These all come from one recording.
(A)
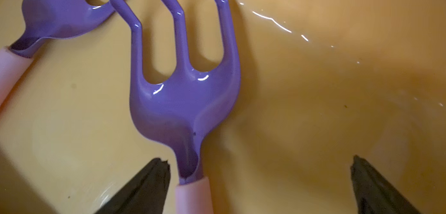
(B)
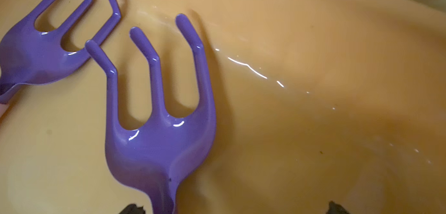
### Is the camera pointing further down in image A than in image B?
yes

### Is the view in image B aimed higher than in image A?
yes

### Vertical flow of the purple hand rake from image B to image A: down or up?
up

